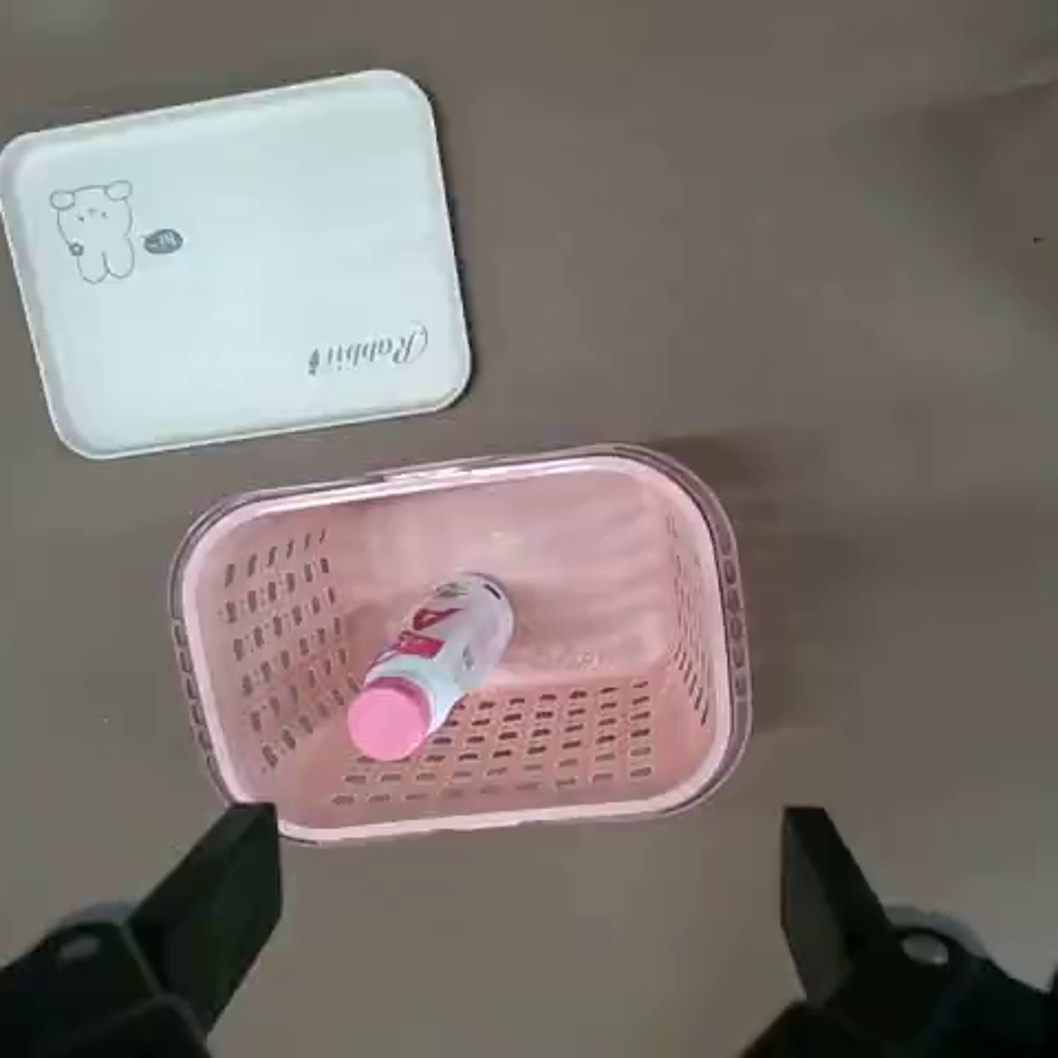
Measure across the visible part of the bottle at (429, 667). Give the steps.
Actual size: about 4.8 cm
Edges: (397, 637), (461, 698)
Apparent size = sqrt((461 - 397)^2 + (698 - 637)^2) = 88 px
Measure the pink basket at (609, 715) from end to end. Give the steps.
Actual size: about 29.6 cm
Edges: (185, 680), (741, 619)
Apparent size = sqrt((741 - 185)^2 + (680 - 619)^2) = 559 px
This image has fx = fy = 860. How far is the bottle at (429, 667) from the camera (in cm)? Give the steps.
Distance = focal length * actual size / apparent size = 860 * 4.8 / 88 = 46.9 cm
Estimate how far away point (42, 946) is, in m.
0.097
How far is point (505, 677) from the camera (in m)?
0.622
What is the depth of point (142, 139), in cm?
57.3
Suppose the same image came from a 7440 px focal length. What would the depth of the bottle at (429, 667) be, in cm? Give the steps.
Distance = focal length * actual size / apparent size = 7440 * 4.8 / 88 = 405.8 cm
